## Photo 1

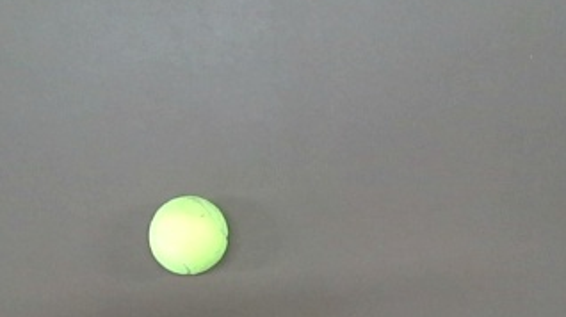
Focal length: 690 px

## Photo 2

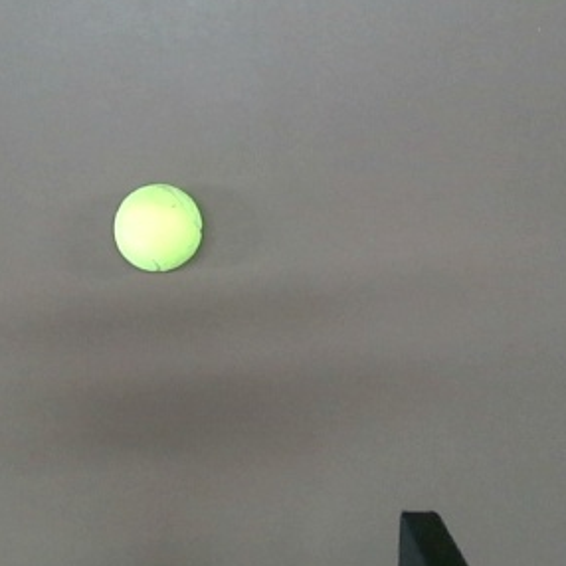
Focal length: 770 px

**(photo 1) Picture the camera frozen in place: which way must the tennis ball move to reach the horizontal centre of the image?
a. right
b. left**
a

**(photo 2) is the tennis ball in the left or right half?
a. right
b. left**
b

